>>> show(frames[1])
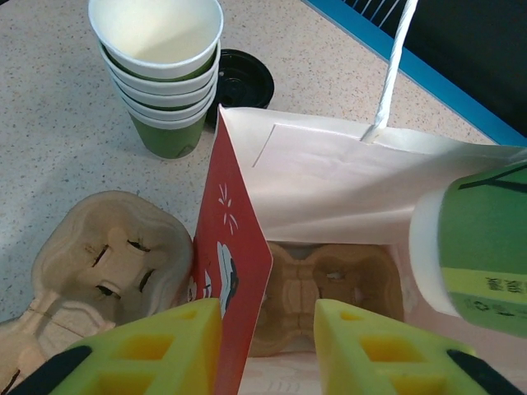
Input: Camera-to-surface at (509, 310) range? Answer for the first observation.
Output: around 115 millimeters
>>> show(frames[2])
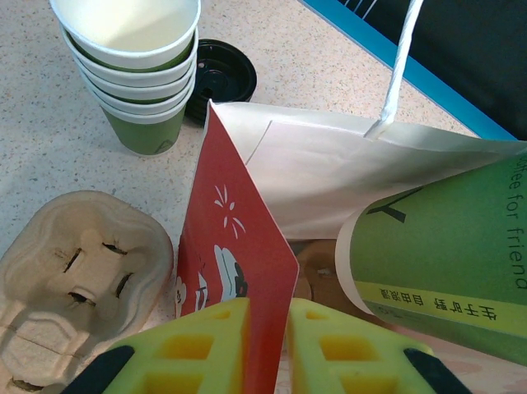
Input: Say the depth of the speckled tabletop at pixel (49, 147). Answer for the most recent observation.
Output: around 329 millimeters
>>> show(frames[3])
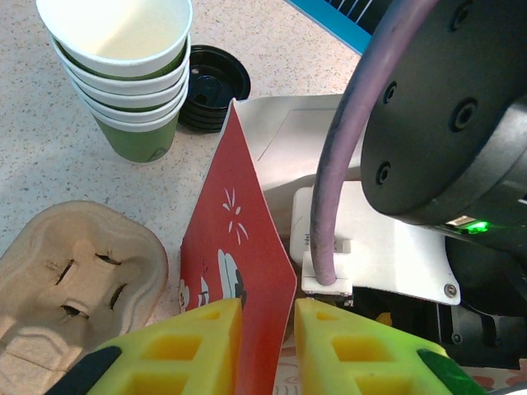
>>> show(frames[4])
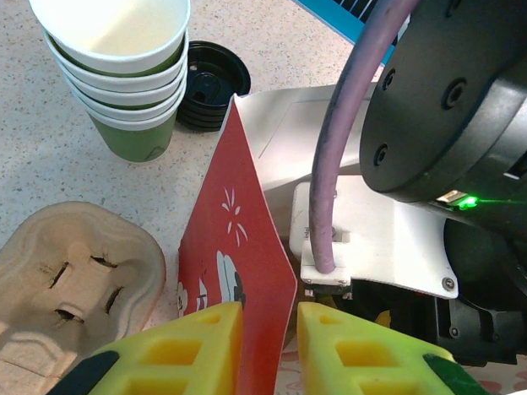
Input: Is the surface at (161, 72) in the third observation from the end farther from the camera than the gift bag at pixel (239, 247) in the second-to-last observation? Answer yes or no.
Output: yes
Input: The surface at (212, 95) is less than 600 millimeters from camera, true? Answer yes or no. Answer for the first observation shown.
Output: yes
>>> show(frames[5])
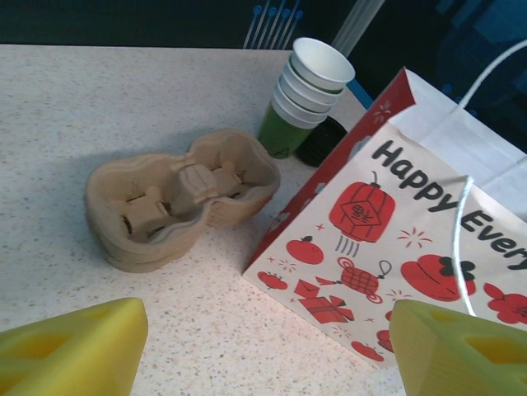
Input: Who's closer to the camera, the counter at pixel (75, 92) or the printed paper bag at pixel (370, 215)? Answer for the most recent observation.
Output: the printed paper bag
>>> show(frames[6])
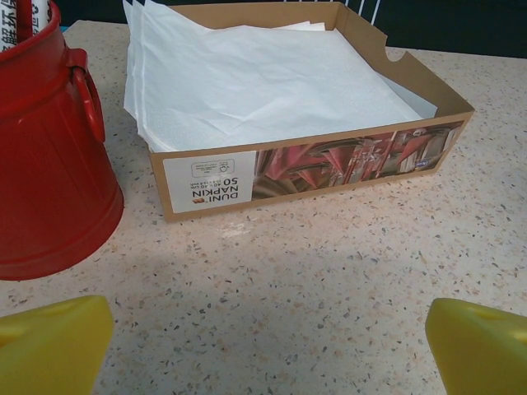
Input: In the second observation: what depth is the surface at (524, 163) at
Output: around 102 millimeters
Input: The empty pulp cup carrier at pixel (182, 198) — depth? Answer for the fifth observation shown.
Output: around 337 millimeters
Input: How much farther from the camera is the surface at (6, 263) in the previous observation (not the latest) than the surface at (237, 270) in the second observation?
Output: 195 millimeters
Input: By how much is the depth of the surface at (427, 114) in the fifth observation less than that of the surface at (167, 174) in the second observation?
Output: 67 millimeters
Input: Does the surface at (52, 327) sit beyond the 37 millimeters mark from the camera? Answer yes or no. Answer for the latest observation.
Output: yes
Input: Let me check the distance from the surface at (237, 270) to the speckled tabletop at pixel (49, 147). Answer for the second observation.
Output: around 309 millimeters
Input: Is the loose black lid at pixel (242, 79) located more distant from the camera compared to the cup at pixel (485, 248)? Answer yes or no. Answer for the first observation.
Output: yes
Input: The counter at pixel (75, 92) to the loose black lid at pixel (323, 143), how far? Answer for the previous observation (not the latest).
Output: around 385 millimeters
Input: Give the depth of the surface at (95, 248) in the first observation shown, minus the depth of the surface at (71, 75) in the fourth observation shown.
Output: 60 millimeters
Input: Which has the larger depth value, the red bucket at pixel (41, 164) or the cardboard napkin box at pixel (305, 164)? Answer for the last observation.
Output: the cardboard napkin box
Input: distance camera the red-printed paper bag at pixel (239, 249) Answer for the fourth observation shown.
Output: around 117 millimeters
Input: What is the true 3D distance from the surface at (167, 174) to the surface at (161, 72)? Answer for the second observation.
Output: around 160 millimeters
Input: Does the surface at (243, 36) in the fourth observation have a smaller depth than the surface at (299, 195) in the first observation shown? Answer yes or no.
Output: no
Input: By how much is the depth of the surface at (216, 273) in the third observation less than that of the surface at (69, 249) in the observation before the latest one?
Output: 195 millimeters
